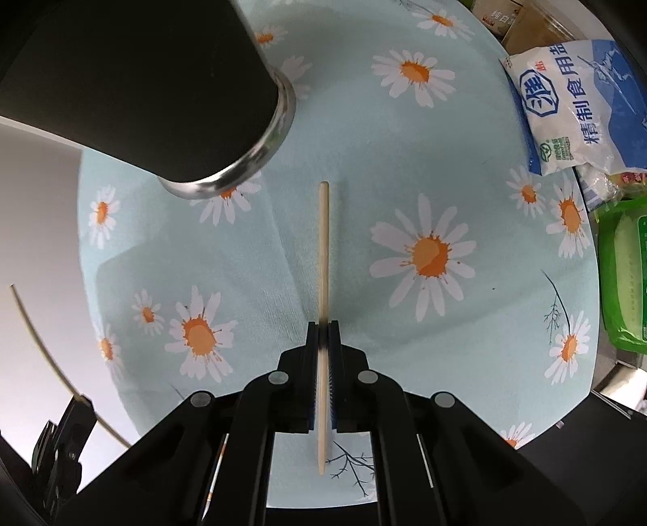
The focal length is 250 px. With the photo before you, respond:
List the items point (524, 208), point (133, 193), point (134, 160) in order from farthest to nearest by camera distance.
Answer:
point (133, 193)
point (524, 208)
point (134, 160)

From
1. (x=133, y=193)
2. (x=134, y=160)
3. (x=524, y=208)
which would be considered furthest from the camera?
(x=133, y=193)

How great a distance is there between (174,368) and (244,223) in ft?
0.405

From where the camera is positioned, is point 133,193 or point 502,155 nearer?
point 502,155

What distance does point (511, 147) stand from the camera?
0.119 meters

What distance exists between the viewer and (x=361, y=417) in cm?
6.7

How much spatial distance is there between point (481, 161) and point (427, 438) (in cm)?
15.4

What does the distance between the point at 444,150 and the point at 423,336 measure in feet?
0.371

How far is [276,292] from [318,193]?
0.205 ft

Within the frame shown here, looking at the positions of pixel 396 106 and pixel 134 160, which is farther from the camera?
pixel 396 106

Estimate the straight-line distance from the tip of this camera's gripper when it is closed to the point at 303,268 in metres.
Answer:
0.040

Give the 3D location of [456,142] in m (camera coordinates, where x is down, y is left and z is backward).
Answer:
(-0.080, -0.086, -0.126)

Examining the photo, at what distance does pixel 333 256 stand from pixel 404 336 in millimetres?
62

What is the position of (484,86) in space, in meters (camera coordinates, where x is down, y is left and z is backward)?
(-0.139, -0.125, -0.119)

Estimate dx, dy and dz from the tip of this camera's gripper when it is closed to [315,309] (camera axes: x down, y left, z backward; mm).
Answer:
(-13, 4, -11)

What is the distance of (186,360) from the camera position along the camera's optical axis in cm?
15.3

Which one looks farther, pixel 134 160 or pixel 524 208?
pixel 524 208

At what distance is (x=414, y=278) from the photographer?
132 mm

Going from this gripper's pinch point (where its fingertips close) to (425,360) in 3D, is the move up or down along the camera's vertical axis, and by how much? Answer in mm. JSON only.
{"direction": "down", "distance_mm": 19}

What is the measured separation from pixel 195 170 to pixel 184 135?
34 mm

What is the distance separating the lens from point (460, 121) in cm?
12.4

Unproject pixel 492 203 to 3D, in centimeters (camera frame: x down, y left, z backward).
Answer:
(-4.1, -10.7, -12.4)

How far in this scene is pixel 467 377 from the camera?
129 millimetres

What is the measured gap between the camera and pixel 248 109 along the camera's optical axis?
10.8 centimetres

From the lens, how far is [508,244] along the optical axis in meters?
0.123

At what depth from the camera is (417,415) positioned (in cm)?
6.7

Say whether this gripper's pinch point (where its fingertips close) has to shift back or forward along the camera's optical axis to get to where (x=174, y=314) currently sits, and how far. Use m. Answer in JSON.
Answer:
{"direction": "forward", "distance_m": 0.024}
